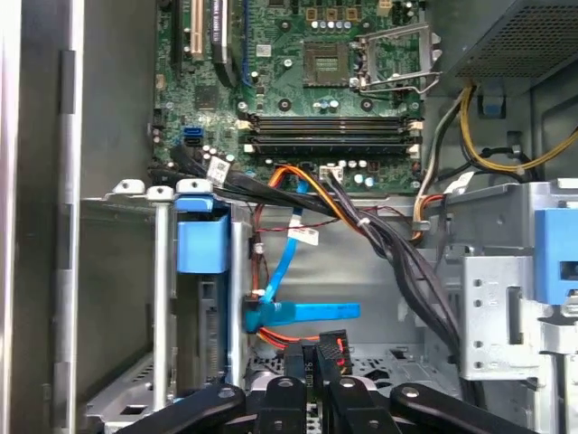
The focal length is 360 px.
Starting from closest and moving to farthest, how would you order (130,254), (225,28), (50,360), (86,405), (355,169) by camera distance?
1. (50,360)
2. (86,405)
3. (225,28)
4. (130,254)
5. (355,169)

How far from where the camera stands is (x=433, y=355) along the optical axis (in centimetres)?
30.2

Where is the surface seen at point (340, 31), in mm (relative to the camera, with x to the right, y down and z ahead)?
(50, -175, 328)

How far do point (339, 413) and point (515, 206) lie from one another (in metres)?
0.153

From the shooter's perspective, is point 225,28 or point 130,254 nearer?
point 225,28

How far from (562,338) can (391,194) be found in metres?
0.184

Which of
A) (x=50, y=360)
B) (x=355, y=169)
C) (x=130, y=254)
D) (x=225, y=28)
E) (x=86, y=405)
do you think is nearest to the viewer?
(x=50, y=360)

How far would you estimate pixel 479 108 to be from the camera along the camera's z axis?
33.5 centimetres

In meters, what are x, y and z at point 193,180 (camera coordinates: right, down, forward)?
(-0.047, -0.021, 0.182)

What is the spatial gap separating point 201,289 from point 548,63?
0.303 m

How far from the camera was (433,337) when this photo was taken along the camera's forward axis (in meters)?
0.305

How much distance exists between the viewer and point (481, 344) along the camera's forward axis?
0.572 ft

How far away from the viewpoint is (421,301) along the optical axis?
21.4cm

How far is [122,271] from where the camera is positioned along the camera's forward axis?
0.888 feet

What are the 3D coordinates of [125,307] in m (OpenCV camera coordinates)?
(-0.123, 0.066, 0.273)

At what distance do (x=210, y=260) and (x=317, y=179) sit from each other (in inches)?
5.77

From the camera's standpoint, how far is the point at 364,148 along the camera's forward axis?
0.991ft

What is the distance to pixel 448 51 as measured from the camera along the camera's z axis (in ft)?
0.938

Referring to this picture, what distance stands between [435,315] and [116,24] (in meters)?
0.280

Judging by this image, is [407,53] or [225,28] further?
[407,53]

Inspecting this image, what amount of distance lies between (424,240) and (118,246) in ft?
0.793

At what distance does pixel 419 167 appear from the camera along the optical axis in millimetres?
316

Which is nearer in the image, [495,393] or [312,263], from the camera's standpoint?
[495,393]
